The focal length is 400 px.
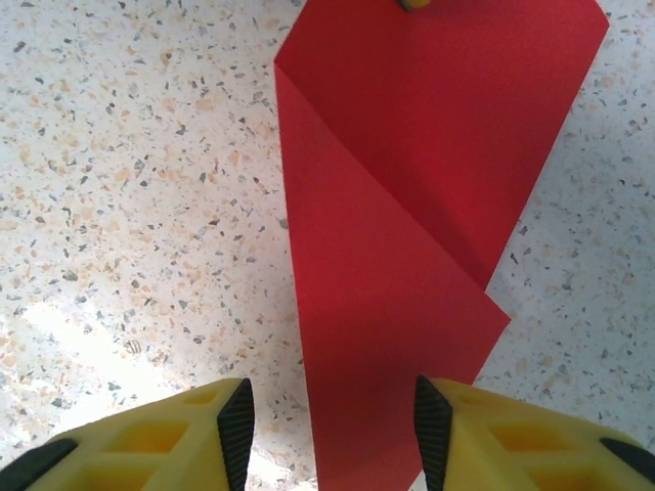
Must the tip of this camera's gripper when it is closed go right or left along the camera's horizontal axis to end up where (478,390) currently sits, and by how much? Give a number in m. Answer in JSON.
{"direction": "right", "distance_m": 0.029}

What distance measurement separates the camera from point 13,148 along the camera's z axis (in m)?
0.13

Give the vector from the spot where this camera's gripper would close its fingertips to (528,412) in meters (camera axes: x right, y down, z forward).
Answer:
(0.034, -0.006, -0.023)

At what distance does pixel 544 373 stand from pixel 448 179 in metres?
0.07

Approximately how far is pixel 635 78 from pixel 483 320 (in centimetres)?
10.3

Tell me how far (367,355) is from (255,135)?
0.08 meters

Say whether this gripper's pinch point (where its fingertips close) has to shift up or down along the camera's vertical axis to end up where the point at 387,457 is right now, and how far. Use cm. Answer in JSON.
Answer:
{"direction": "down", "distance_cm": 3.3}

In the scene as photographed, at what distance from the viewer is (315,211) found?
0.13 metres

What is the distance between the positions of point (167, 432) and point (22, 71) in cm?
13.1

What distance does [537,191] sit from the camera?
0.452 ft

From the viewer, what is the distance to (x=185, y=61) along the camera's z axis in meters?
0.13

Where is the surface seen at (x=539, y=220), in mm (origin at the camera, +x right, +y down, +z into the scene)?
(73, -10, 137)

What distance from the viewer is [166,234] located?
130mm

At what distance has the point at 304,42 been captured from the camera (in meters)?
0.13

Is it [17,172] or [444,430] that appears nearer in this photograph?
[444,430]

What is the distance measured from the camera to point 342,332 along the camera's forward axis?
130 mm

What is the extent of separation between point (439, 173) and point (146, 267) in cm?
10.1

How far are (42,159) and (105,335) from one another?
2.40 inches

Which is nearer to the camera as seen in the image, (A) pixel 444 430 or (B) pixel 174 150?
(A) pixel 444 430

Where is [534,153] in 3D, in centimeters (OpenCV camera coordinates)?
(7.1, -3.3, 13.7)

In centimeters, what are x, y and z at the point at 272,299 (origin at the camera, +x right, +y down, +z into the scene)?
(-1.8, 1.6, 13.1)

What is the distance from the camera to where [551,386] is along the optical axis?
0.13 m

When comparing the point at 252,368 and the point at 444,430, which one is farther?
the point at 252,368

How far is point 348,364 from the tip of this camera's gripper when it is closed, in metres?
0.04

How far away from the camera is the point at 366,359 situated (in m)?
0.13
